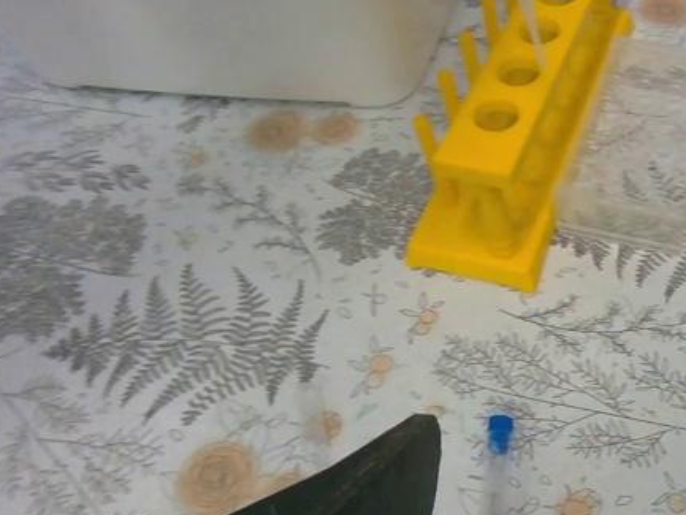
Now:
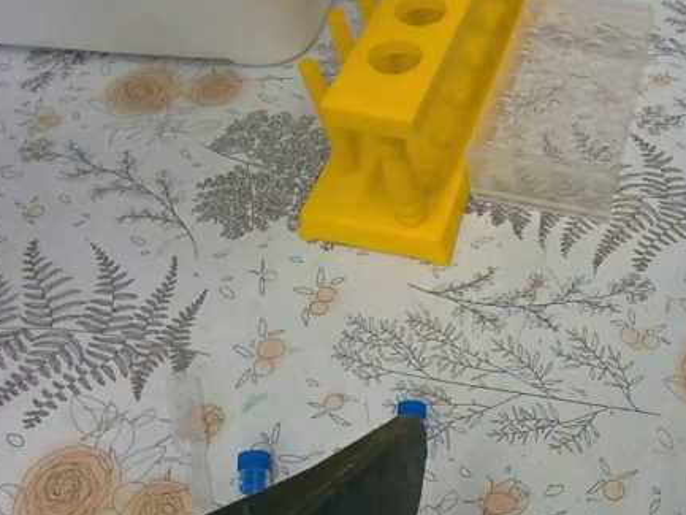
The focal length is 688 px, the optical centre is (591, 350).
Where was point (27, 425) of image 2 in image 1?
[185, 422]
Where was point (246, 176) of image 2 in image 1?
[360, 209]
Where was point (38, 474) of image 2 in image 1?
[193, 464]
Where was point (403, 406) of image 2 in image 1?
[493, 419]
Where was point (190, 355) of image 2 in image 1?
[314, 368]
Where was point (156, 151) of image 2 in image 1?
[285, 185]
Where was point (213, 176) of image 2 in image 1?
[332, 208]
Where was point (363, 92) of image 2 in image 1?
[468, 148]
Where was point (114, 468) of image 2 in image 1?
[253, 462]
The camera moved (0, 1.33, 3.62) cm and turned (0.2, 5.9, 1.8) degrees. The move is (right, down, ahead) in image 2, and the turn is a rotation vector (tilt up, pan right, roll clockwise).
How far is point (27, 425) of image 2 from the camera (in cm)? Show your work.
In image 1: (185, 422)
Lens distortion: too large to triangulate
Depth by eye: about 29.8 cm
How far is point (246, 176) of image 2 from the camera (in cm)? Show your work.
In image 1: (360, 209)
Lens distortion: small
With the camera's turn undone = (360, 209) rotated by (-0.2, -5.9, -1.8) degrees = (274, 214)
Parallax in y = 214 - 176 = 38 px
Pixels from centre = 214 - 350 = -136 px
Depth = (focal length * move down - pixels from centre * move ahead) / parallax = (688 * 1.33 - (-136) * 3.62) / 38 = (915.04 - (-492.32)) / 38 = 1407.36 / 38 = 37.0 cm
